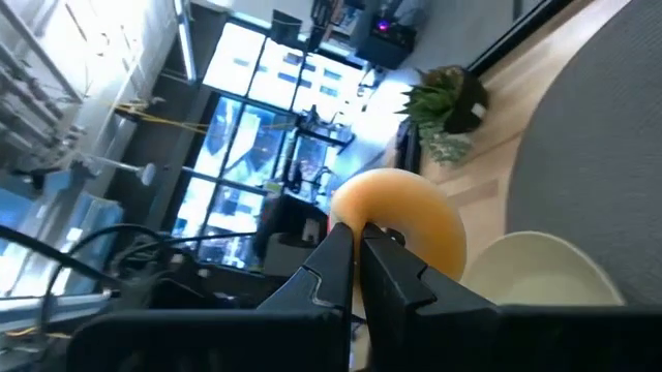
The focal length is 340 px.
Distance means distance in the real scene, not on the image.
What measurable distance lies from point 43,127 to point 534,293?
11.842ft

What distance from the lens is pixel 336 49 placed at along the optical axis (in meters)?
3.958

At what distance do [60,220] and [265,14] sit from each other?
127.68 inches

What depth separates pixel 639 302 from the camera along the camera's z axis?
0.770ft

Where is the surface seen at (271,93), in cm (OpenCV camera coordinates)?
(-78.6, -123.1, 456.8)

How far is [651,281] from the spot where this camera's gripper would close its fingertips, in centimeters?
25.1

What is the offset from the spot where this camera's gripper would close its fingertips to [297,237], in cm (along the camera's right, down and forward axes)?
(-3.2, 1.8, 11.8)

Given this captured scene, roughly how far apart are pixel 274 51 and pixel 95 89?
224.5 centimetres

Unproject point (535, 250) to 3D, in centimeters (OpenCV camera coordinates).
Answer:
(18.9, 6.1, 30.5)

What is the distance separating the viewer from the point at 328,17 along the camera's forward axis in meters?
3.434

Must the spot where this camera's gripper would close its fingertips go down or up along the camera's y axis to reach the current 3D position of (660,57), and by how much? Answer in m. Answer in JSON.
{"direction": "up", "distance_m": 0.120}

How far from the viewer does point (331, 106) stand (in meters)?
4.662

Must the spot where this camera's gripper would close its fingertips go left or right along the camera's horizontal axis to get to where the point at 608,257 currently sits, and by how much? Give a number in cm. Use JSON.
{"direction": "right", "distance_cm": 21.0}

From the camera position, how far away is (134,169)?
12.223 ft

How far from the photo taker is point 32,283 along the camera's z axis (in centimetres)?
275.4

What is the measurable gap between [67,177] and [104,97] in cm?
119.3

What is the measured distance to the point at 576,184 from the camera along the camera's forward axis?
1.003ft

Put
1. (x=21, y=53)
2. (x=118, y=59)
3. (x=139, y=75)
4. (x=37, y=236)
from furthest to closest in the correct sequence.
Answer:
(x=139, y=75), (x=118, y=59), (x=37, y=236), (x=21, y=53)

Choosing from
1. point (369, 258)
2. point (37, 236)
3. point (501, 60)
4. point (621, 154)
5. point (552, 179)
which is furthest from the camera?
point (37, 236)

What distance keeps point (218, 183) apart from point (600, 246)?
4.320 m

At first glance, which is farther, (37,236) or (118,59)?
(118,59)

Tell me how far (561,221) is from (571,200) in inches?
0.83

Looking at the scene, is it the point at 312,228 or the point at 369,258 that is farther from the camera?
the point at 312,228

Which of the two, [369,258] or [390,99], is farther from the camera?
[390,99]

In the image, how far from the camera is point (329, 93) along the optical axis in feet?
15.271

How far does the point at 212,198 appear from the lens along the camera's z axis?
4.221 m

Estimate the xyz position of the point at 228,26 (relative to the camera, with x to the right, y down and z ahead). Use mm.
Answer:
(-1398, -2180, 4613)
